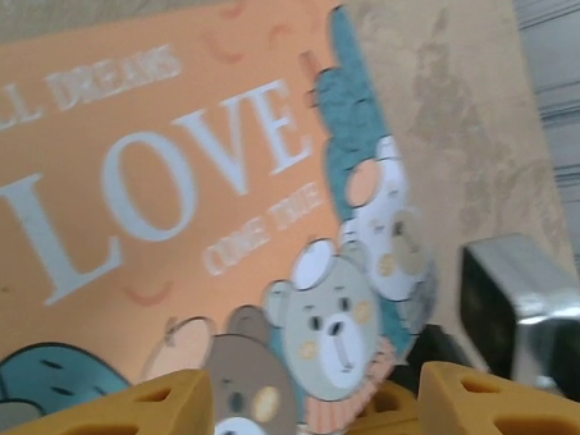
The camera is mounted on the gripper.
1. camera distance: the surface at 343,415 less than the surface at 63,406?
no
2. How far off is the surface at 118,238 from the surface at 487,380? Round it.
around 8 cm
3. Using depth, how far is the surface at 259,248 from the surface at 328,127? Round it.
around 5 cm
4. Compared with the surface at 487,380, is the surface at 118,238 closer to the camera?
no
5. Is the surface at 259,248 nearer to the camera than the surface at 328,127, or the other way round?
the surface at 259,248
